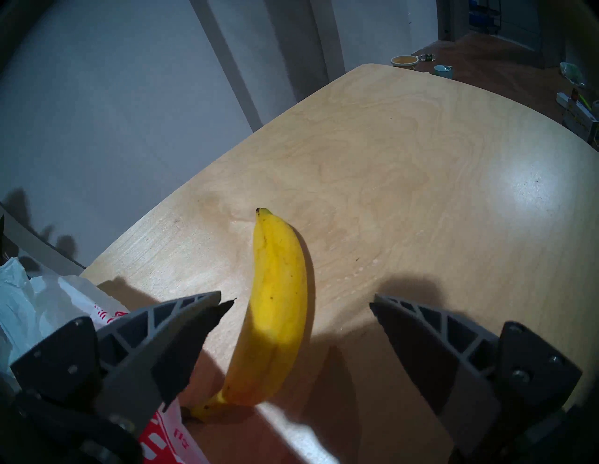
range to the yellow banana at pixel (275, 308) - 0.12 metres
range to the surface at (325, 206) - 0.19 metres
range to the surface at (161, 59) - 0.82 metres
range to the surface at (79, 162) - 0.93 metres
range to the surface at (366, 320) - 0.14 metres
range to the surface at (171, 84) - 0.90 metres
